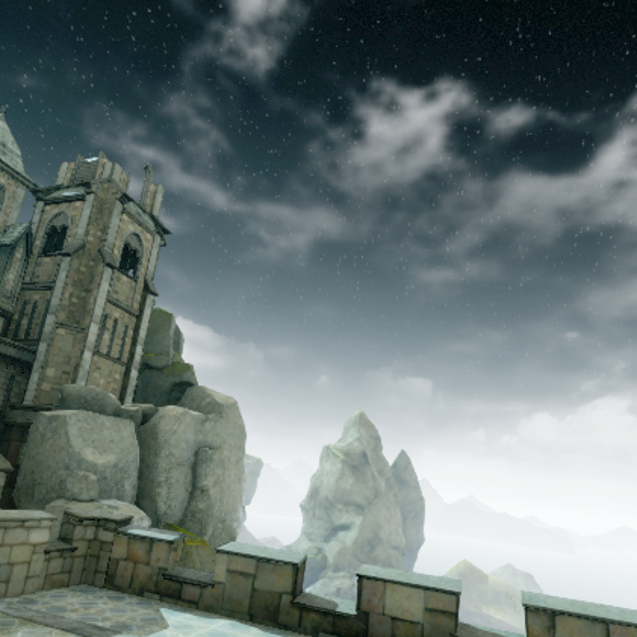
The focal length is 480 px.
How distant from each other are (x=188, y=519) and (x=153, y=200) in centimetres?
2247

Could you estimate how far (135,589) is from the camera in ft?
41.1

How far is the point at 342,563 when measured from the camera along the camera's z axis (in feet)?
207

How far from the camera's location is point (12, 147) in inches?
1659

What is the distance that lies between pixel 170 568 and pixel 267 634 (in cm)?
354

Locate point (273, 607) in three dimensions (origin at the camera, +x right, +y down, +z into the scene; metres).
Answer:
(-1.12, 7.11, 11.28)

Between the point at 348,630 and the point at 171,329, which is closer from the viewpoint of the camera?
the point at 348,630

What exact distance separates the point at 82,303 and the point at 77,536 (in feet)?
61.1

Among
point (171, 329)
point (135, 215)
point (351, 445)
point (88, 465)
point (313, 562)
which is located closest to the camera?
point (88, 465)

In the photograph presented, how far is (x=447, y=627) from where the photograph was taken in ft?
33.0

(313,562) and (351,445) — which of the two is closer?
(313,562)

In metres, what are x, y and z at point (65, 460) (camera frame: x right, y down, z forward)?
(-12.14, 6.91, 22.40)

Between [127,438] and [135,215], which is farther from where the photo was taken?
[135,215]

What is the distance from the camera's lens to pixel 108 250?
30.1 meters

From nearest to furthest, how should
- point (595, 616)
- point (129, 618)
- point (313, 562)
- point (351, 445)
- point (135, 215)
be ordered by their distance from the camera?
point (595, 616) → point (129, 618) → point (135, 215) → point (313, 562) → point (351, 445)

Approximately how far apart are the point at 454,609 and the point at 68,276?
2673cm

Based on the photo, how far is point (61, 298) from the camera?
27.6 meters

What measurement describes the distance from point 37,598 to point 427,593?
934 cm

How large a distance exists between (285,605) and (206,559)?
1473 cm

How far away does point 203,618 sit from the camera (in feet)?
36.7

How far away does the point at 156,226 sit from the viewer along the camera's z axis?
34668 millimetres

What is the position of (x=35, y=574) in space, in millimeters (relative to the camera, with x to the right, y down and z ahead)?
(-7196, 6531, 11604)

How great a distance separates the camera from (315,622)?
428 inches
